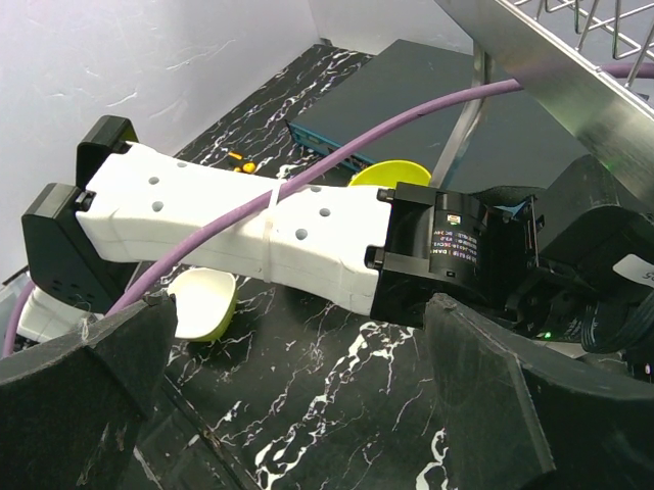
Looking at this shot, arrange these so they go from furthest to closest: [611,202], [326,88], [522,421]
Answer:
1. [326,88]
2. [611,202]
3. [522,421]

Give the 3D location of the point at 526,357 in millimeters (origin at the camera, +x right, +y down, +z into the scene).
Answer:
(40, 22, 88)

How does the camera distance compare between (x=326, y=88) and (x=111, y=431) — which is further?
(x=326, y=88)

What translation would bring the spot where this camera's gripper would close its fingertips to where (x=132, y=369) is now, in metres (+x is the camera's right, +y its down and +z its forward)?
(-0.040, 0.013, -0.036)

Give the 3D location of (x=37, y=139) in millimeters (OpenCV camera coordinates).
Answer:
(-465, -170, 699)

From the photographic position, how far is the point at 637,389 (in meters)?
0.07

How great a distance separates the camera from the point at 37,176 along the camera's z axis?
72.1cm

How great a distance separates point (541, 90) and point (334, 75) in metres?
0.77

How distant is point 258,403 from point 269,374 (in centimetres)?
3.6

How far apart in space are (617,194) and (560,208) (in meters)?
0.02

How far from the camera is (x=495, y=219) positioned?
10.15 inches

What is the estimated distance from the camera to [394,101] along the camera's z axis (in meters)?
0.73

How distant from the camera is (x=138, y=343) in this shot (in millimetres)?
117

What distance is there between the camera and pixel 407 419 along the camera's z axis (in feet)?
1.48

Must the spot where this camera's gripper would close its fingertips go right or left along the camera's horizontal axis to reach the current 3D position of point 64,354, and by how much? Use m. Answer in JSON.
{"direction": "left", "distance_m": 0.042}

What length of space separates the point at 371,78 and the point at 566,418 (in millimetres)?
796

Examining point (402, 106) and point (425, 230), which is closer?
point (425, 230)

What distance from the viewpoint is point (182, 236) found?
25.3cm

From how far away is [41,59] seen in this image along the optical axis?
26.06 inches

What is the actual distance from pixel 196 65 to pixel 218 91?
0.229 feet

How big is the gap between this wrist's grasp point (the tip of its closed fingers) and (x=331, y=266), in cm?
9.4

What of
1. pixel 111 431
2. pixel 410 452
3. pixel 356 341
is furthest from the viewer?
pixel 356 341

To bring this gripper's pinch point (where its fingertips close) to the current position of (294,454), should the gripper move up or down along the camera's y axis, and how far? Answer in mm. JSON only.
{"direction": "down", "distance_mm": 200}

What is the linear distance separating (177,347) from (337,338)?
22.0cm

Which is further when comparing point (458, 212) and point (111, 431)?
point (458, 212)

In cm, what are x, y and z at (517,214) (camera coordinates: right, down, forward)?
(10.7, -1.7, 25.0)

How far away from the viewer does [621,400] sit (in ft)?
0.18
